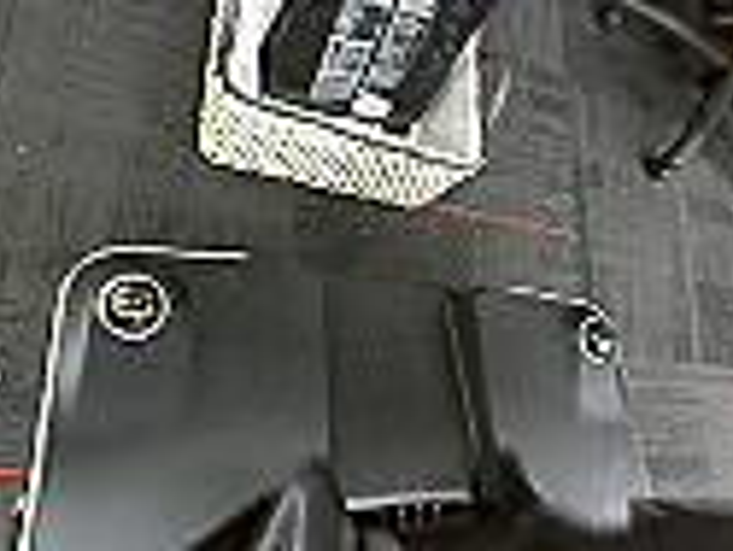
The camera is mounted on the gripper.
Estimate depth: the floor at (8, 155). Measure in inches.
25.9
Give me the depth of the basket at (337, 137). Measure in inches.
27.7
Which is nearest the camera out of pixel (507, 483) and pixel (653, 243)?
pixel (507, 483)
camera-to-pixel (677, 366) minus camera-to-pixel (301, 254) (inches)?
14.0
Find the distance between pixel (237, 202) and the camera. Measure in inches.
31.0
depth from camera for pixel (272, 430)
Measure in inches.
17.9
Pixel (653, 243) from the floor at (8, 155), distance (inches)?
49.5
